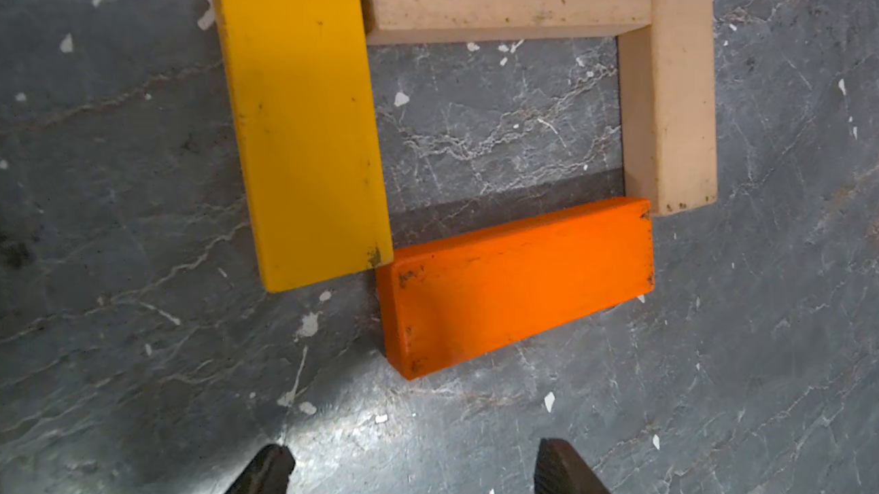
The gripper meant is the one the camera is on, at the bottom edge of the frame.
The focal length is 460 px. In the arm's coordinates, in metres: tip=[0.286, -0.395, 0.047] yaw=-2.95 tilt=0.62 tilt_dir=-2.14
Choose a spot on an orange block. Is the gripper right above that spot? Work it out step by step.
Orange block: at (515, 286)
Spot straight below the gripper: (366, 418)
Error right in the image ≈ 0.038 m
Error up in the image ≈ 0.032 m
Image right, in the arm's axes = (cos(yaw), sin(yaw)) = (cos(-2.95), sin(-2.95)) = (-0.982, -0.190)
Image up, in the arm's axes = (-sin(yaw), cos(yaw)) = (0.190, -0.982)
Move = error right · image right + error up · image up = 0.038 · (-0.982, -0.190) + 0.032 · (0.190, -0.982) = (-0.031, -0.039) m
Goal = tip + move = (0.286, -0.395) + (-0.031, -0.039) = (0.255, -0.434) m
Length of the move = √((-0.031)² + (-0.039)²) = 0.050 m
Lined up (within 0.02 m)? 0.050 ≥ 0.02, so no
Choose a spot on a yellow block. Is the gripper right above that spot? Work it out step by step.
Yellow block: at (289, 64)
Spot straight below the gripper: (366, 418)
Error right in the image ≈ -0.022 m
Error up in the image ≈ 0.081 m
Image right, in the arm's axes = (cos(yaw), sin(yaw)) = (cos(-2.95), sin(-2.95)) = (-0.982, -0.190)
Image up, in the arm's axes = (-sin(yaw), cos(yaw)) = (0.190, -0.982)
Move = error right · image right + error up · image up = -0.022 · (-0.982, -0.190) + 0.081 · (0.190, -0.982) = (0.037, -0.075) m
Goal = tip + move = (0.286, -0.395) + (0.037, -0.075) = (0.323, -0.470) m
Length of the move = √(0.037² + (-0.075)²) = 0.084 m
Lined up (within 0.02 m)? 0.084 ≥ 0.02, so no
